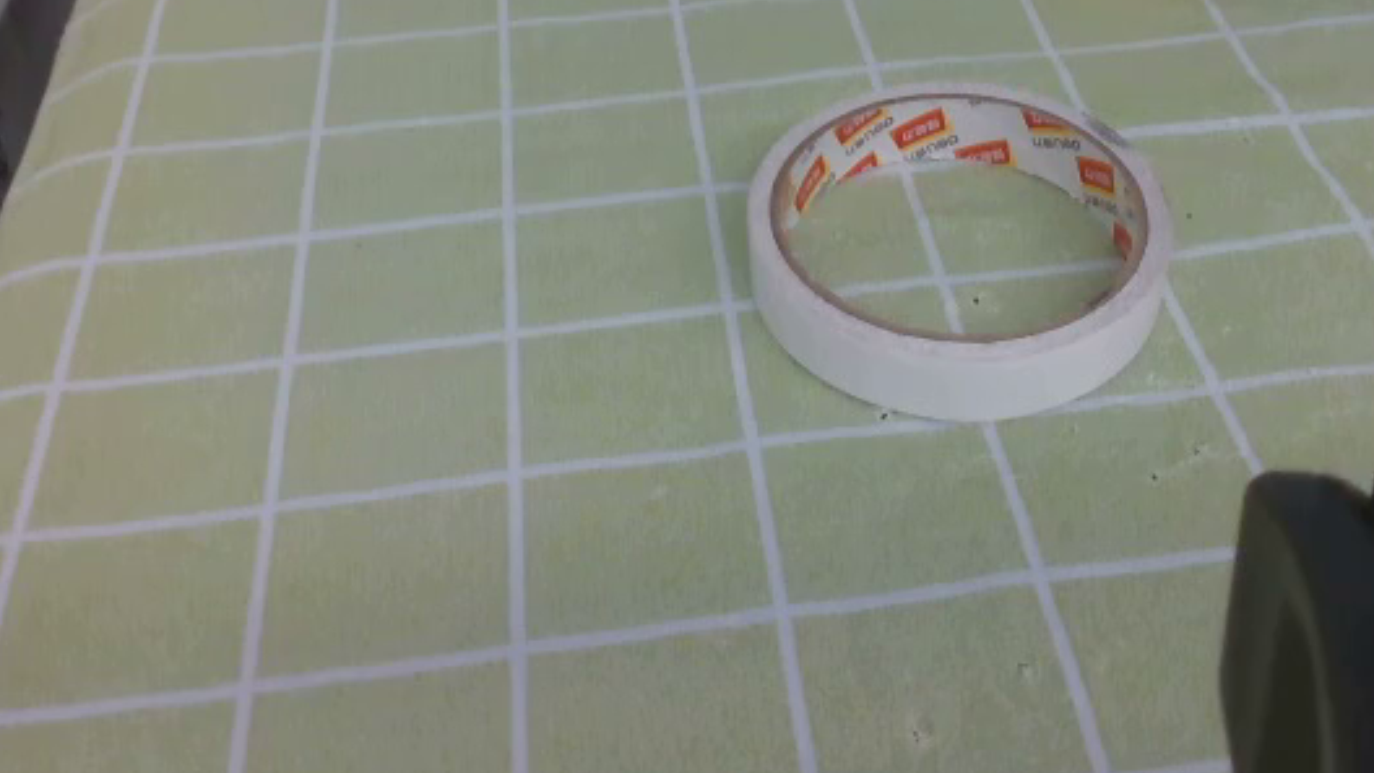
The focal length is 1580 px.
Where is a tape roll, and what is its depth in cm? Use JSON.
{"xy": [917, 373], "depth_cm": 33.1}
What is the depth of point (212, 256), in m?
0.386
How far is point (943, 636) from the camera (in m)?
0.295
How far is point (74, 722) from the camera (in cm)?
28.9
